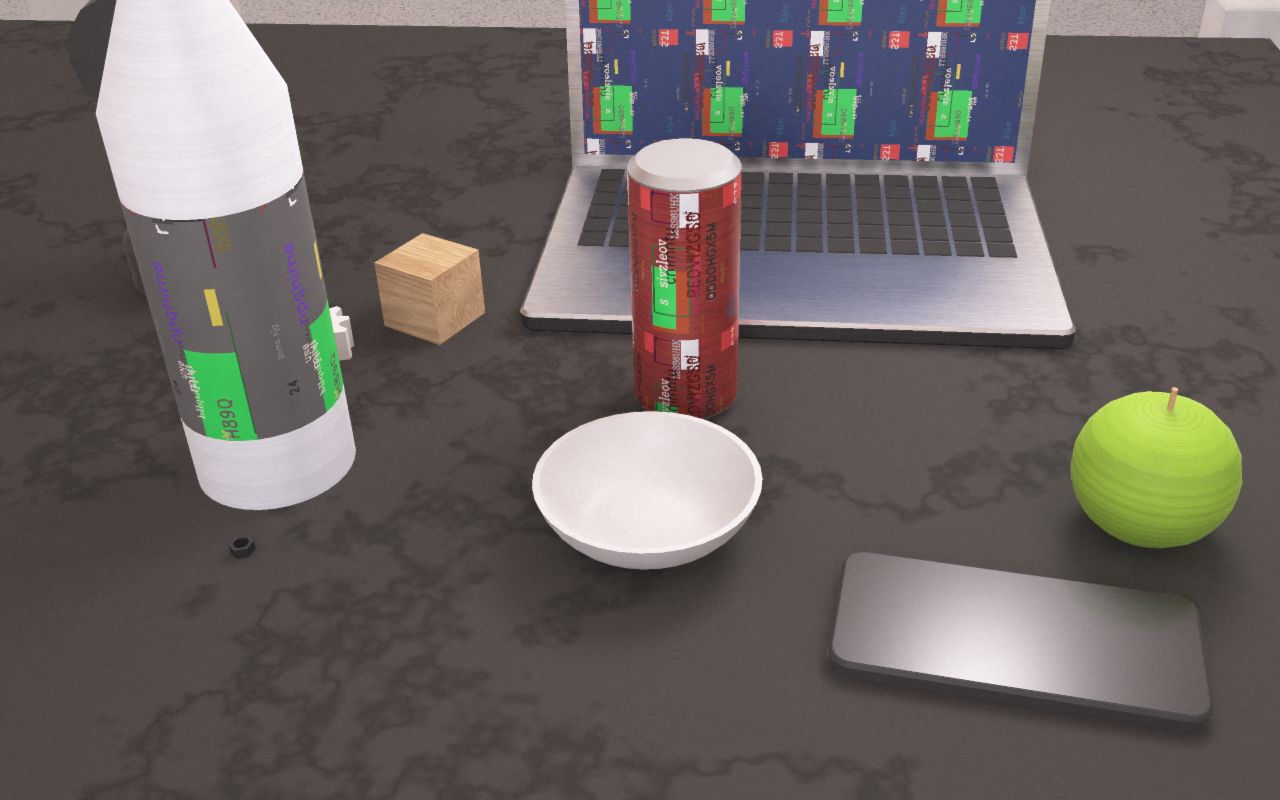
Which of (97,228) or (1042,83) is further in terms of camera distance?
(1042,83)

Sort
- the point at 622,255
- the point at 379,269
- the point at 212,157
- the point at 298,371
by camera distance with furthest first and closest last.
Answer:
the point at 622,255, the point at 379,269, the point at 298,371, the point at 212,157

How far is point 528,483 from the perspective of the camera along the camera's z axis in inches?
24.00

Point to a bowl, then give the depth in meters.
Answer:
(647, 488), 0.598 meters

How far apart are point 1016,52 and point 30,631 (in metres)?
0.65

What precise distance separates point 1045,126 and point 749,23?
26.5 cm

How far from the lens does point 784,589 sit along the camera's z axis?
1.787 feet

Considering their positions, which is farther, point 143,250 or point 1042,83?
point 1042,83

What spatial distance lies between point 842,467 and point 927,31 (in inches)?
13.53

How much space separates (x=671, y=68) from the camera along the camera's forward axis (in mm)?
842

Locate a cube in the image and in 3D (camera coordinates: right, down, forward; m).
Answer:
[430,288], at (-0.114, -0.061, 0.696)

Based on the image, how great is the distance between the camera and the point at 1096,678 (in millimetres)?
488

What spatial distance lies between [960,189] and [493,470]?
39.2 centimetres

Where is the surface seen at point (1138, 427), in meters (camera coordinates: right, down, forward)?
(0.207, 0.011, 0.532)

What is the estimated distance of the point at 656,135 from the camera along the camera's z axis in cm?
86.6

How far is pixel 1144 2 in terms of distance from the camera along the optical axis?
3.11 meters

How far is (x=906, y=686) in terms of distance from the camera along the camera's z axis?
0.50 metres

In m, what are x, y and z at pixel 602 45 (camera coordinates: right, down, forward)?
(-0.025, -0.233, 0.840)

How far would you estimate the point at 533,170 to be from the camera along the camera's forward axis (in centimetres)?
90.6
